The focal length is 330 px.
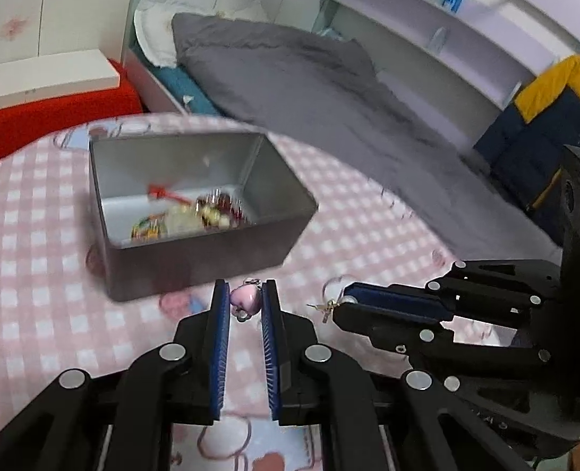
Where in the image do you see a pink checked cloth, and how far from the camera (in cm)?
[20, 306], 15.3 cm

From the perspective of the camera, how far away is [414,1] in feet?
4.177

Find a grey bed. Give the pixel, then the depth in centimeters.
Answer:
(323,94), 107.5 centimeters

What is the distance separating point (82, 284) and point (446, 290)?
8.67 inches

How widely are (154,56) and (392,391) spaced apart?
1.228 meters

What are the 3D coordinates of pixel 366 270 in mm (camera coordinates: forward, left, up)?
(306, -72, -33)

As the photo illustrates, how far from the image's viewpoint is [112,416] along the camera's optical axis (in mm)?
63

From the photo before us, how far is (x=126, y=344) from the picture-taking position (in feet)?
0.577

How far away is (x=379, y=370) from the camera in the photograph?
23.8 cm

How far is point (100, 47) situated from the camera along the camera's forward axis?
1.012m

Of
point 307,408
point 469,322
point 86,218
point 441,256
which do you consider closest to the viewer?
point 307,408

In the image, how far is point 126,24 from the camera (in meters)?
1.012

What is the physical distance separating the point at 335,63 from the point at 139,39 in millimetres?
849

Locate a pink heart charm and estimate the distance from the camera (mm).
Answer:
[245,298], 116 mm

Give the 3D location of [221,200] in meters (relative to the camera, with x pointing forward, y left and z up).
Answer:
(0.270, 0.057, 0.029)

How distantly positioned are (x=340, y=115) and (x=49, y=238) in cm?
96.9

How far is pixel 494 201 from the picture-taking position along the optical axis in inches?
41.06

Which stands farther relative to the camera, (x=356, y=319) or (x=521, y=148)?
(x=521, y=148)

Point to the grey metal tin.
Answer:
[190, 253]

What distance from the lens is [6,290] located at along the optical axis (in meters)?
0.153

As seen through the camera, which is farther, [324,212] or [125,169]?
[324,212]
